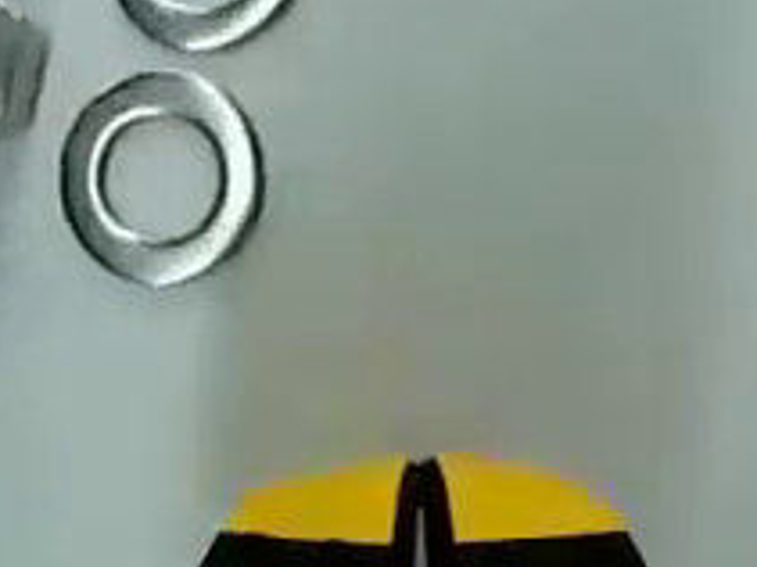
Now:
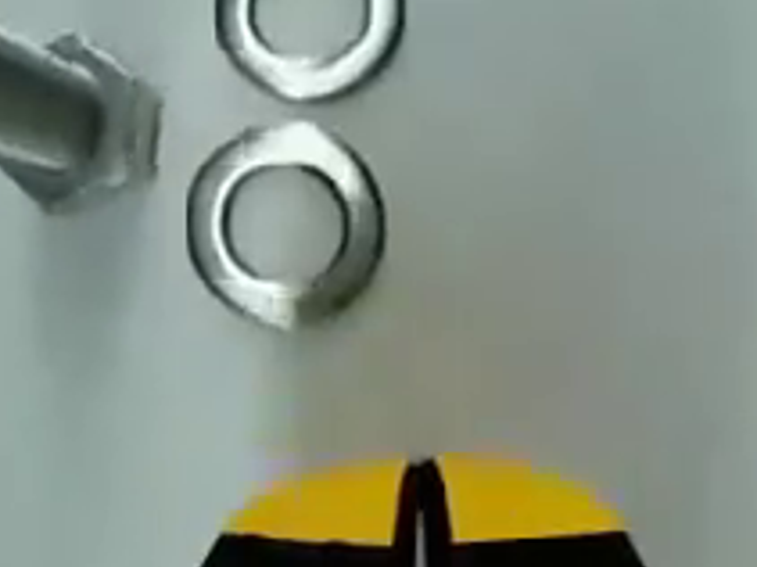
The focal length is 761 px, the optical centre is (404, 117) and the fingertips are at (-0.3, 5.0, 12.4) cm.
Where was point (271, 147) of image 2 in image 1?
[155, 96]
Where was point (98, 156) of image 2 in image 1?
out of view
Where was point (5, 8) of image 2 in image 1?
out of view
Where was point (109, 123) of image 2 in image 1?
out of view
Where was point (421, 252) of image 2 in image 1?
[304, 214]
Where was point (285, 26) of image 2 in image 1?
out of view
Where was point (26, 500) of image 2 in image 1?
out of view
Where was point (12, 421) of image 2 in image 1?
out of view
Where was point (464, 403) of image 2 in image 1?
[349, 374]
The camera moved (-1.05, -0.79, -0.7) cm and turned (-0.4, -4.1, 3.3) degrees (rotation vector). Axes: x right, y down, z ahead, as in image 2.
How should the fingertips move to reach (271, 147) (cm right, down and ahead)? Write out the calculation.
Same point in image 1: (155, 96)
Lens distortion: too large to triangulate
Depth ≈ 14.2 cm
Right of the camera = (x - centre x) × depth / focal length = (271 - 404) × 14.2 / 761 = -2.5 cm
Down from the camera = (y - centre y) × depth / focal length = (147 - 117) × 14.2 / 761 = 0.6 cm
Offset = (right, down, depth) - fingertips = (-2.5, 0.6, 14.2) - (-0.3, 5.0, 12.4) = (-2.2, -4.4, 1.8) cm
Between the fingers? no
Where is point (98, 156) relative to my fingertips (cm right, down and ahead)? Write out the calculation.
Same point in image 1: out of view, so can't triangulate
Depth ≈ 13.4 cm
Right of the camera ≈ -5.7 cm
Down from the camera ≈ 0.7 cm
Offset = (right, down, depth) - fingertips = (-5.7, 0.7, 13.4) - (-0.3, 5.0, 12.4) = (-5.4, -4.3, 1.0) cm
Between the fingers? no
